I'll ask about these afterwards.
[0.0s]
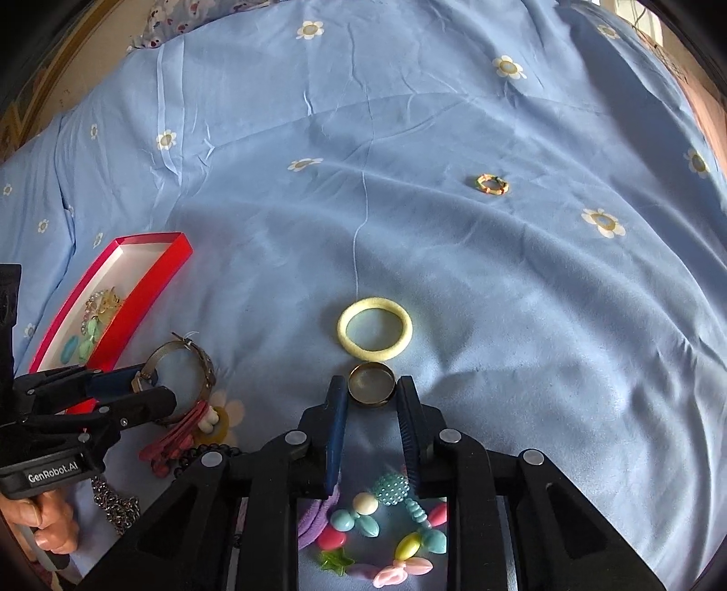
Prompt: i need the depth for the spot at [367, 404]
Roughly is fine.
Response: 12 centimeters

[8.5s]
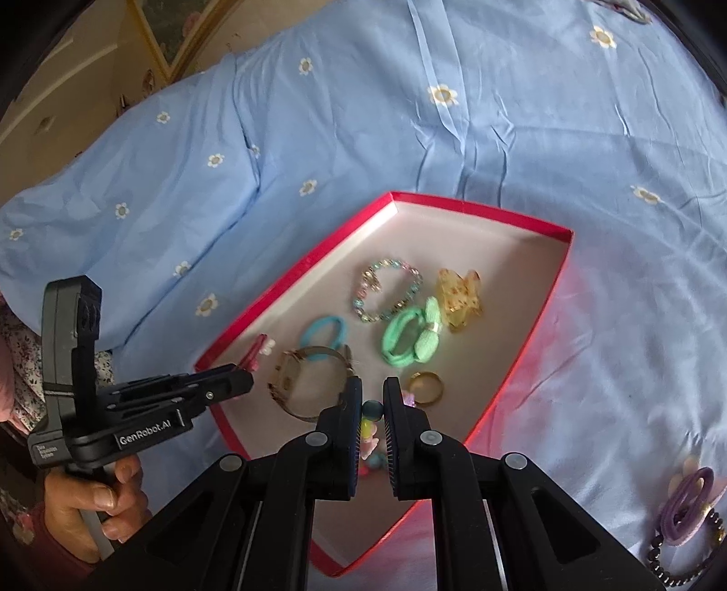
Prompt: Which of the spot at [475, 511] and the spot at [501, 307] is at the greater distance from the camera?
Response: the spot at [501, 307]

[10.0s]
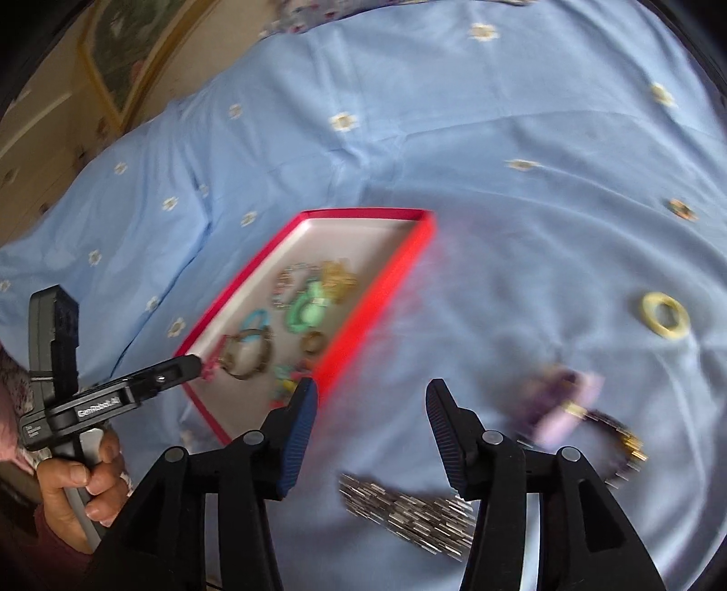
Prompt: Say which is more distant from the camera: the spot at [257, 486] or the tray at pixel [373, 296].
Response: the tray at pixel [373, 296]

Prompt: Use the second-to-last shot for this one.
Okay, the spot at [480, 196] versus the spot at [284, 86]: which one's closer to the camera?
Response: the spot at [480, 196]

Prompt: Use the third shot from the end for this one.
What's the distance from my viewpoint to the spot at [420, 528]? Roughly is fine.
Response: 8 centimeters

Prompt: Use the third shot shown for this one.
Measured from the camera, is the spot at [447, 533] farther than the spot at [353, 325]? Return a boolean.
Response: false

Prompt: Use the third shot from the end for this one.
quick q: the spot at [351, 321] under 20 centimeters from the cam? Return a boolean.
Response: true

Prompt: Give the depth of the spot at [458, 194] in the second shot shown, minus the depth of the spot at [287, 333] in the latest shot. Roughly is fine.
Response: 6 centimeters

